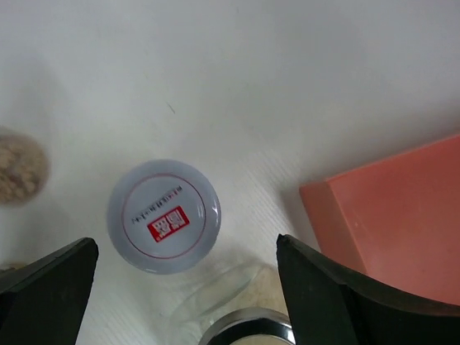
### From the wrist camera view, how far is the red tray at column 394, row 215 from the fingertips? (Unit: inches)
7.8 inches.

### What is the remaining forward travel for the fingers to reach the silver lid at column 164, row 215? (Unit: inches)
0.9 inches.

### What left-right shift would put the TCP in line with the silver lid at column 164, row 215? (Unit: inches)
Left by 0.5 inches.

